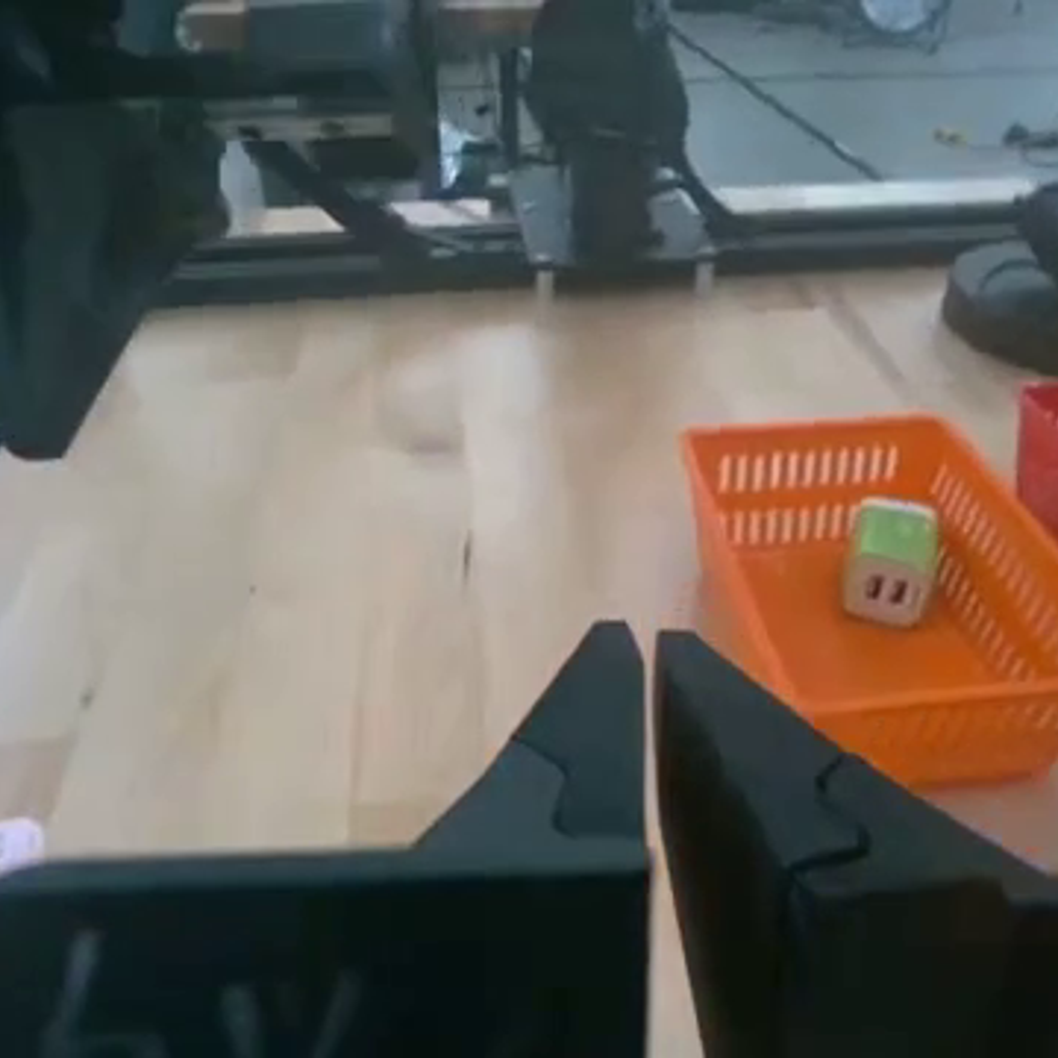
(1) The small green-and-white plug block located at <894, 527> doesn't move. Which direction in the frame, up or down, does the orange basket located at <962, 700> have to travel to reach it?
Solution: up
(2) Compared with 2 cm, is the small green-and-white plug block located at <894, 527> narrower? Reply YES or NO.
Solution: NO
